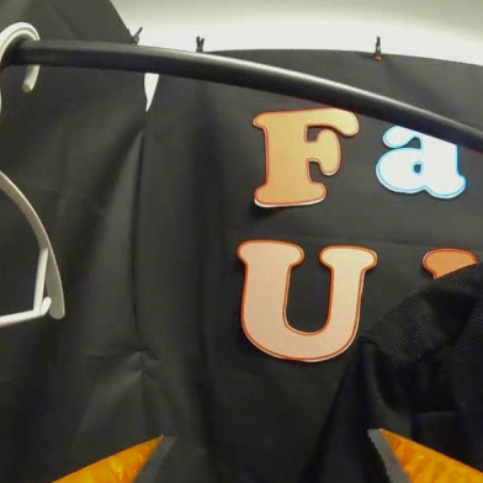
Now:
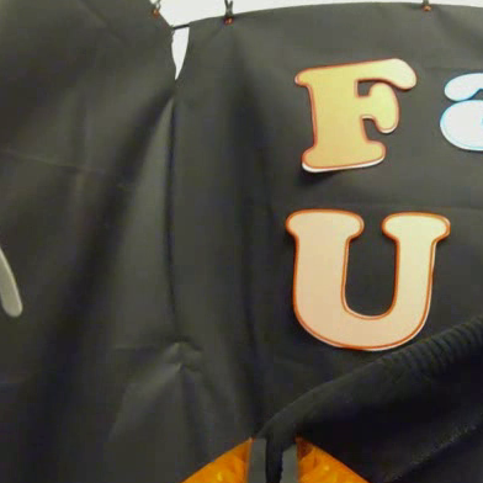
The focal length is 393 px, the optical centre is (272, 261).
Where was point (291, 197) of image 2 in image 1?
[242, 228]
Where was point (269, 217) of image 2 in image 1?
[222, 244]
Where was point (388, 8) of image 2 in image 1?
[343, 56]
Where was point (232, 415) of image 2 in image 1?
[184, 417]
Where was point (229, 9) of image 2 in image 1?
[200, 46]
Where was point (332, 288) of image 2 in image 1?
[275, 308]
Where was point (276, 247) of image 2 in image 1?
[227, 271]
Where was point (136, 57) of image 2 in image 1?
[114, 90]
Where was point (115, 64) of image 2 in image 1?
[97, 97]
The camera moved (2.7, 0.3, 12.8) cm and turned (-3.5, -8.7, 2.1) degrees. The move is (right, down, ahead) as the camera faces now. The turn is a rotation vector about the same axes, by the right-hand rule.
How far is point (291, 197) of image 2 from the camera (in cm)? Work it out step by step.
Match in image 1: (242, 228)
Lens distortion: too large to triangulate
Estimated depth ≈ 81.1 cm
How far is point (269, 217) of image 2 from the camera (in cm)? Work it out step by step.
Match in image 1: (222, 244)
Lens distortion: too large to triangulate
Estimated depth ≈ 83.7 cm
